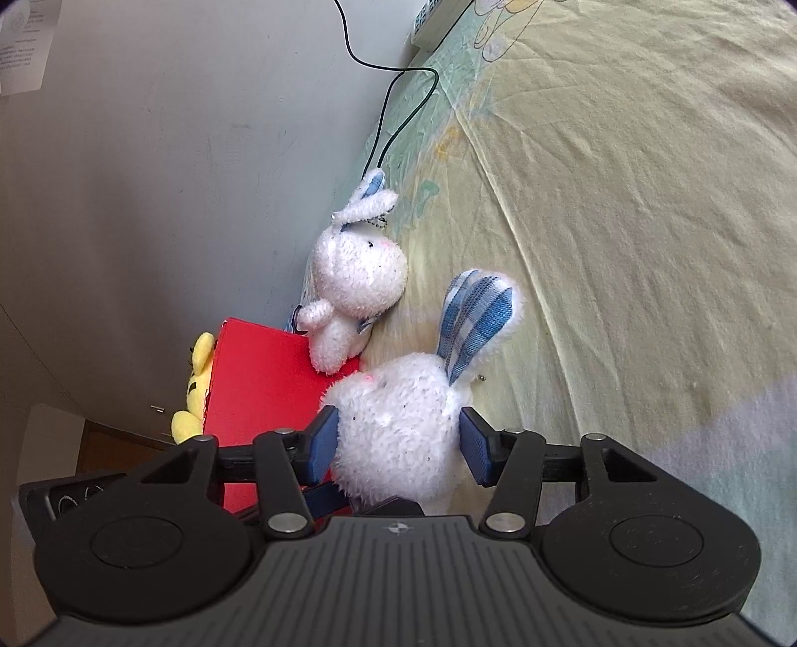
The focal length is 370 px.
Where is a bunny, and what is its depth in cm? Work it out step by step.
Pixel: (358, 270)
Edge pixels: (313, 249), (397, 299)
Size in pixels = sqrt((397 - 313)^2 + (299 - 249)^2) = 98 px
Actual size ≈ 7.4 cm
Distance from the camera = focal length * actual size / size in pixels = 370 * 7.4 / 98 = 27.9 cm
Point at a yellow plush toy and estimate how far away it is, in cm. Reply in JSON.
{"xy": [187, 423], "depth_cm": 24.7}
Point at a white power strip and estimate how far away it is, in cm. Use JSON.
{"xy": [438, 16], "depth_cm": 34.5}
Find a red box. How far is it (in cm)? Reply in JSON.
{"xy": [267, 385], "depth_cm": 29.1}
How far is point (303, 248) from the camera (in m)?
0.816
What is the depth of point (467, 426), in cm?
12.1
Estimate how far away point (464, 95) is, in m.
0.284
